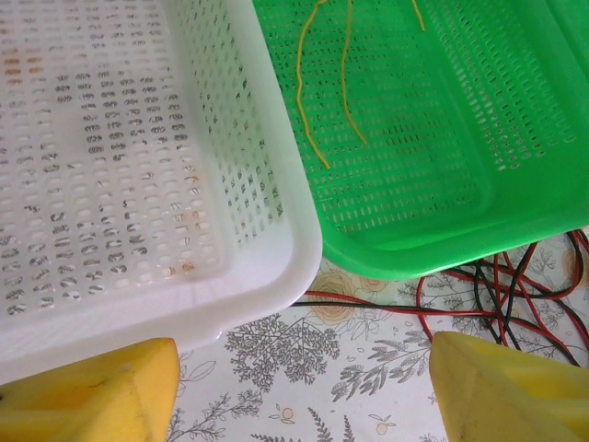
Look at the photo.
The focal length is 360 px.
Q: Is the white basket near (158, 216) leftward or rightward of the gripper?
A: Left, that's it.
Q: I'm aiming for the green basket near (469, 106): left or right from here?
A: right
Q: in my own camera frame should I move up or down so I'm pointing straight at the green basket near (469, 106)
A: Looks like up.
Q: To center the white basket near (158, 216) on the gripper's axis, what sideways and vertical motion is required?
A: It's 10.7 cm left and 4.2 cm down in the gripper's frame.
